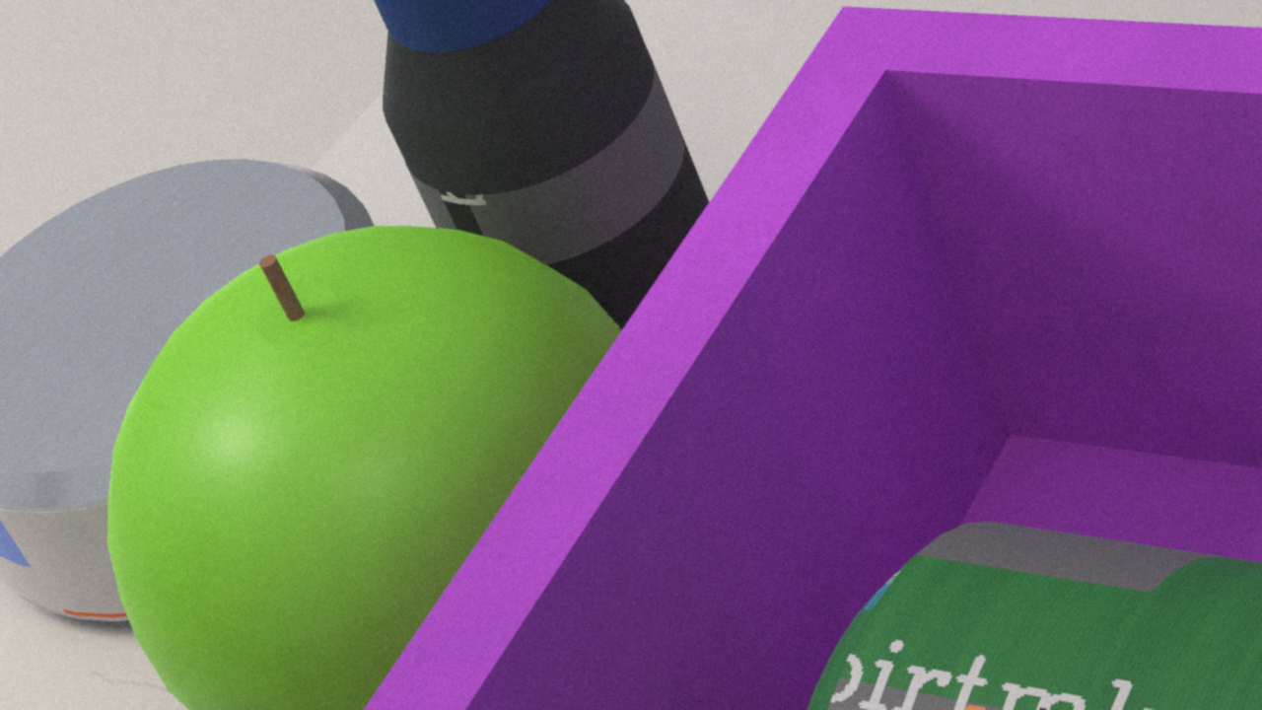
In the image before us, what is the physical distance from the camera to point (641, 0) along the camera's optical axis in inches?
23.92

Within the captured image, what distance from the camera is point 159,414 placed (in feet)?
1.427

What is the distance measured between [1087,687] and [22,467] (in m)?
0.220

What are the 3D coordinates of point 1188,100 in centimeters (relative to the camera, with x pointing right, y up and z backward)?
(7.3, 3.4, -41.0)

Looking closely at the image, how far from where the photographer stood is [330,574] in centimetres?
41.5

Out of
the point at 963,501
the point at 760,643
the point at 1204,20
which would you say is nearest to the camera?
the point at 760,643

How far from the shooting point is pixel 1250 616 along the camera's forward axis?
338mm

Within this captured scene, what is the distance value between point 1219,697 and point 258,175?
0.838 ft

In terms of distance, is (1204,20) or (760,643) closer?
(760,643)

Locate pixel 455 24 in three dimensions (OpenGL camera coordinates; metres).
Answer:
(-0.026, 0.050, -0.468)

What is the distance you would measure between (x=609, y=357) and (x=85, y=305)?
151 millimetres

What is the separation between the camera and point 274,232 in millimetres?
526

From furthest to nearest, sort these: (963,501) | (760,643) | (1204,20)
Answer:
(1204,20) → (963,501) → (760,643)

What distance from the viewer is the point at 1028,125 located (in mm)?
428

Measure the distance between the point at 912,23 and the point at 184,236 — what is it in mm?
152

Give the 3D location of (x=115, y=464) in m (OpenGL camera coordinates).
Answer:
(-0.073, -0.016, -0.444)

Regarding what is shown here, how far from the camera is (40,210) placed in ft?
2.058

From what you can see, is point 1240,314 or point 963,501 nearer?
point 1240,314

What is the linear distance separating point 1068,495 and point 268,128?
0.720ft

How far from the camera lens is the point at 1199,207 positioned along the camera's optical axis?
0.424 metres

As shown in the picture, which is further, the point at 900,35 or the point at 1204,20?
the point at 1204,20

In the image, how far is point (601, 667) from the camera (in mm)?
390

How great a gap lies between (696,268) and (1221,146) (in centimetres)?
7.1
